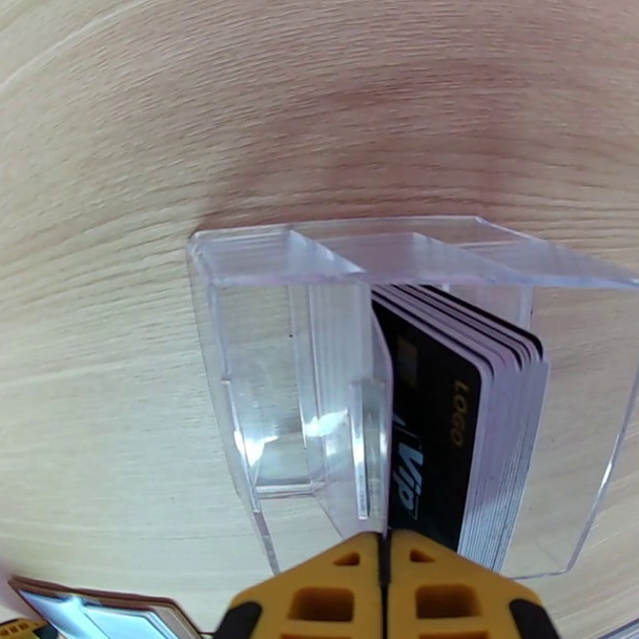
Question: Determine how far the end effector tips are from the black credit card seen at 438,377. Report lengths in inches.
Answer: 1.6

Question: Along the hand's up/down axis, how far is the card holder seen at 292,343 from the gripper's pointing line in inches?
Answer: up by 0.5

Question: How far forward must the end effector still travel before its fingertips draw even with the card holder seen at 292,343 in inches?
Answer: 2.8

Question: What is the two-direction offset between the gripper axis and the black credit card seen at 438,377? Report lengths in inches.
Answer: right by 0.4; up by 1.4

